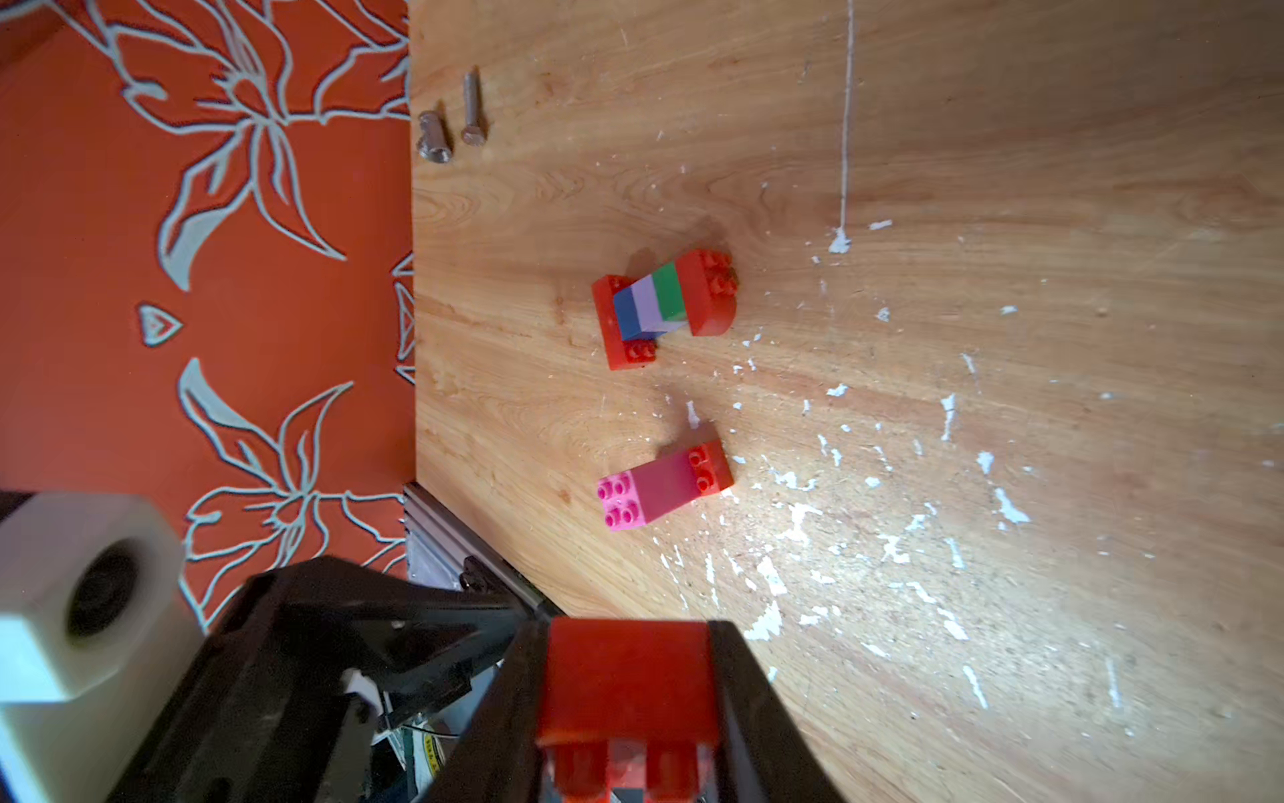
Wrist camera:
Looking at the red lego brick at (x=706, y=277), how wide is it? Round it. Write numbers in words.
Four centimetres.
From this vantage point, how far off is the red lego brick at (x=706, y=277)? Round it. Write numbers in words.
Twenty-seven centimetres.
